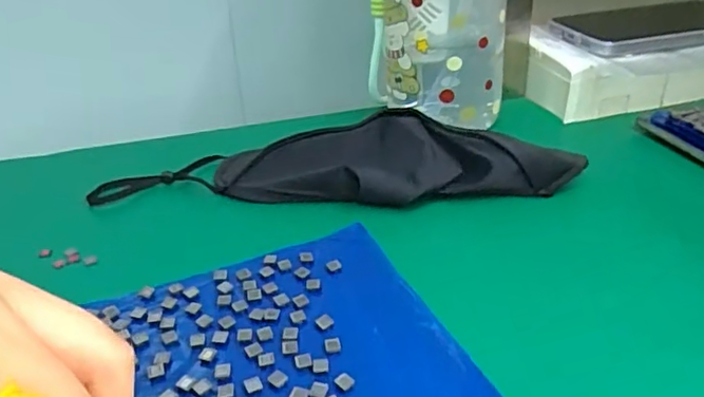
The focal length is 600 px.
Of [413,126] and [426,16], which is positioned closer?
[413,126]

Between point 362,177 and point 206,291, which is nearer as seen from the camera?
point 206,291

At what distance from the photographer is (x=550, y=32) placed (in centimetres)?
45.8

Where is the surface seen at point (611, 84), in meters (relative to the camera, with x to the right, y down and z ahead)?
(0.186, -0.082, 0.430)

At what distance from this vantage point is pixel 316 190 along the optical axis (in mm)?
345

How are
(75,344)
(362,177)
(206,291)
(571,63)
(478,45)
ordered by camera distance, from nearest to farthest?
(75,344), (206,291), (362,177), (478,45), (571,63)

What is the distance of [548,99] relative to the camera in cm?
45.1

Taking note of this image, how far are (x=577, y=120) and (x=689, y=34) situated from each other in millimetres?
98

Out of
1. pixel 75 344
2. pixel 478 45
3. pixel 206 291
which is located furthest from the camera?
pixel 478 45

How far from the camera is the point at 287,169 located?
1.155 feet

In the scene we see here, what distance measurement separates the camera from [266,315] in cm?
26.5

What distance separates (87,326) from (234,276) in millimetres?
128

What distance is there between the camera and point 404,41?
39.1 cm

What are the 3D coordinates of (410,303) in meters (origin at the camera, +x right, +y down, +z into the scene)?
(0.026, 0.047, 0.274)

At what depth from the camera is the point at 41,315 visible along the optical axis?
6.20 inches

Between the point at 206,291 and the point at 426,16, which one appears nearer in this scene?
the point at 206,291

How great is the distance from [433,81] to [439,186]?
126mm

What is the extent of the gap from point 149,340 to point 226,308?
0.115 feet

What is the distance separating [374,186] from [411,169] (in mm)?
28

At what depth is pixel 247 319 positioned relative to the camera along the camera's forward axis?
264 millimetres

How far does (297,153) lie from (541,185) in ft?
0.47

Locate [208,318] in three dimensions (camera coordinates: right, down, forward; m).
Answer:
(-0.063, 0.052, 0.264)

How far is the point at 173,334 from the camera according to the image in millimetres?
259
